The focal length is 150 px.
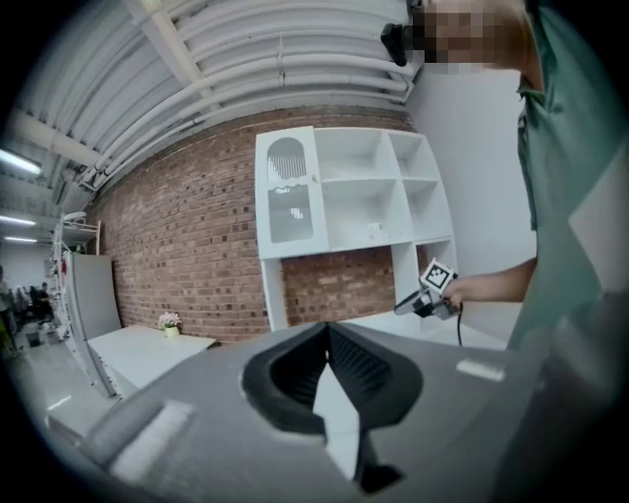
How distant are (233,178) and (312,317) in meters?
1.14

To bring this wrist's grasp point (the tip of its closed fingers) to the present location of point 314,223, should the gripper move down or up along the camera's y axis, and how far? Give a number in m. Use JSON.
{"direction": "up", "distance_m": 0.164}

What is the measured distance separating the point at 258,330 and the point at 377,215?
43.24 inches

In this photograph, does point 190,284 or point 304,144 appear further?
point 190,284

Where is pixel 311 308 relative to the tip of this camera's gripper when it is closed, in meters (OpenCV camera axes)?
(-0.067, 0.332, 0.811)

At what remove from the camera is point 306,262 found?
93.2cm

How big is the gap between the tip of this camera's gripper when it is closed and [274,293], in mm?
659

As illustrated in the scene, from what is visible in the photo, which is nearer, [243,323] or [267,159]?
[267,159]

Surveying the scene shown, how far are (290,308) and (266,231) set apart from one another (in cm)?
55.4

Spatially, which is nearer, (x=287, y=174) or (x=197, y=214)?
(x=287, y=174)

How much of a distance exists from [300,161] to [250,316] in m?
0.99

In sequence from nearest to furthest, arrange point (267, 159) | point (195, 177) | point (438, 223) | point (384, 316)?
point (267, 159)
point (438, 223)
point (384, 316)
point (195, 177)

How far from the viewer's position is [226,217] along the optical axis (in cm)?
92.8

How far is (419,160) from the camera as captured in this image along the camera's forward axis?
783 millimetres

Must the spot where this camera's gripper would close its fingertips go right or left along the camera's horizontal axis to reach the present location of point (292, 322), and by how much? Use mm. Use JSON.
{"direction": "left", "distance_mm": 190}

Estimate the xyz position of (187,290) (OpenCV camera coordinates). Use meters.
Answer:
(-1.012, 0.311, 0.888)

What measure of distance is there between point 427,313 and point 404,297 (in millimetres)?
456

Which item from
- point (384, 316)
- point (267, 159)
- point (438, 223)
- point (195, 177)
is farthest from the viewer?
point (195, 177)

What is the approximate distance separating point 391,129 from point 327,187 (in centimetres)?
100.2

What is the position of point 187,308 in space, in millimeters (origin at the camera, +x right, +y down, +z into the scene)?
(-1030, 461, 878)

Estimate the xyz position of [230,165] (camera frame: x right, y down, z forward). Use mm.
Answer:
(-684, -644, 944)

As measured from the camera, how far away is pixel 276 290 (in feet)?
2.45

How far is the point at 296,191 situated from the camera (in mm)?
633

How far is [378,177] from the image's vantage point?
2.170 ft

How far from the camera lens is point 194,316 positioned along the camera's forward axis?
0.88m

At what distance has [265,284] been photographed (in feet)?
2.03

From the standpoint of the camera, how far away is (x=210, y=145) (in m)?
0.95
